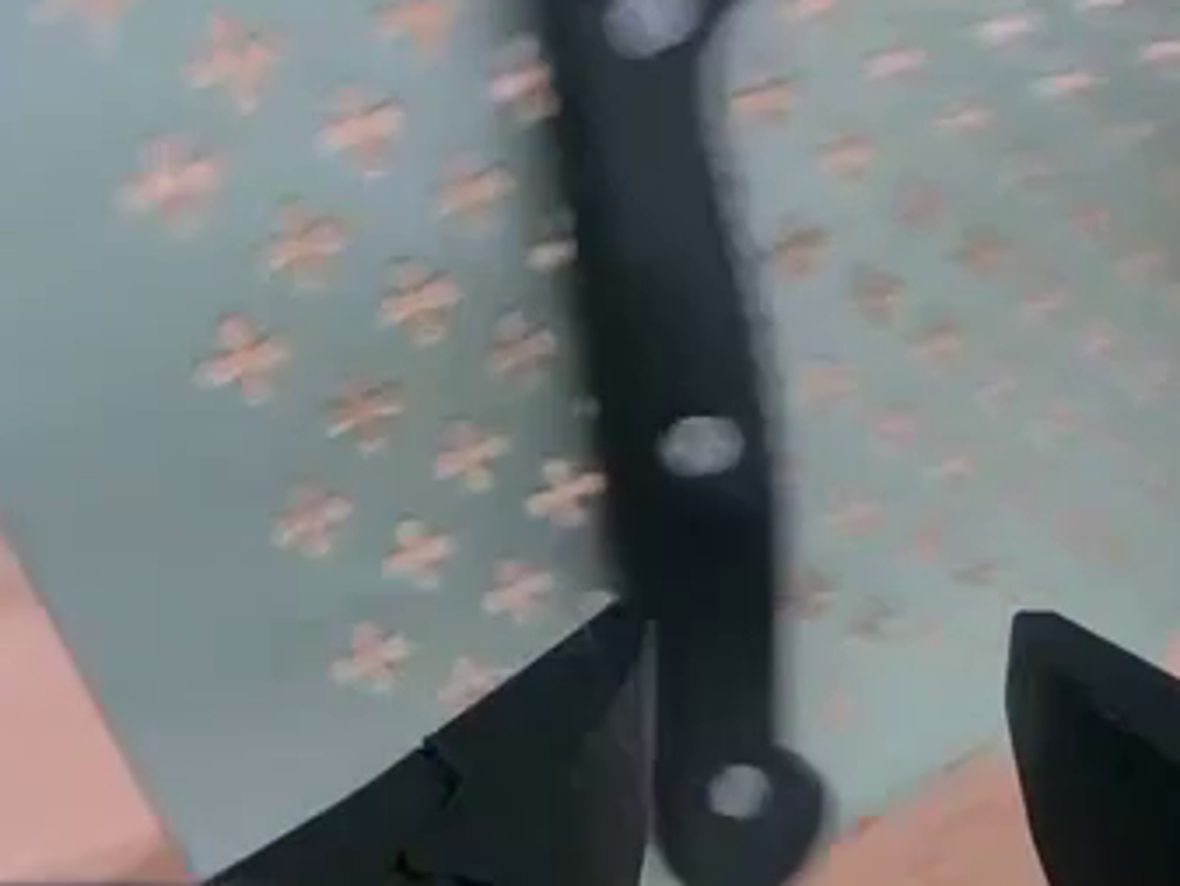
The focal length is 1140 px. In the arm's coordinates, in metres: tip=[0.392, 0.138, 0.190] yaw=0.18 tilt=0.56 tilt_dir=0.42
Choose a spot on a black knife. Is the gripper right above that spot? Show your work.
Black knife: pixel (663, 435)
Spot straight below the gripper: (744, 624)
Offset right in the image: about -0.009 m
Offset up in the image: about 0.021 m
Image right, in the arm's axes = (cos(yaw), sin(yaw)) = (cos(0.18), sin(0.18)) = (0.984, 0.179)
Image up, in the arm's axes = (-sin(yaw), cos(yaw)) = (-0.179, 0.984)
Move = offset right * image right + offset up * image up = -0.009 * (0.984, 0.179) + 0.021 * (-0.179, 0.984) = (-0.013, 0.019) m
New position = tip + move = (0.392, 0.138) + (-0.013, 0.019) = (0.379, 0.157) m
Length of the move = sqrt((-0.013)^2 + 0.019^2) = 0.023 m
Lined up (within 0.02 m)? 0.023 >= 0.02, so no
